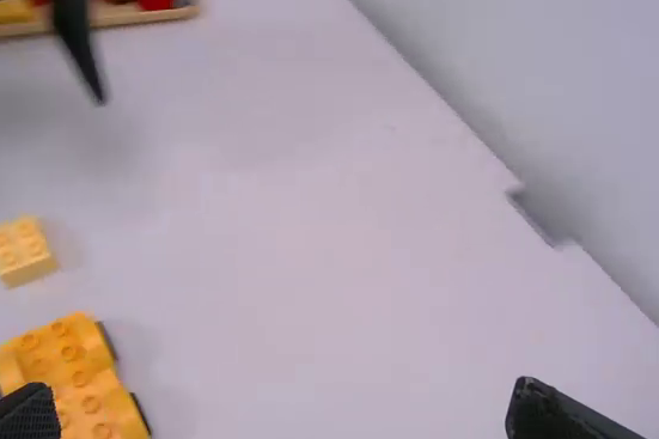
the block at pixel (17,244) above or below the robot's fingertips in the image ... above
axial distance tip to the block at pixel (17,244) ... 18.9 centimeters
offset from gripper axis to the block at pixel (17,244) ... 16.4 centimeters left; 6.0 centimeters down
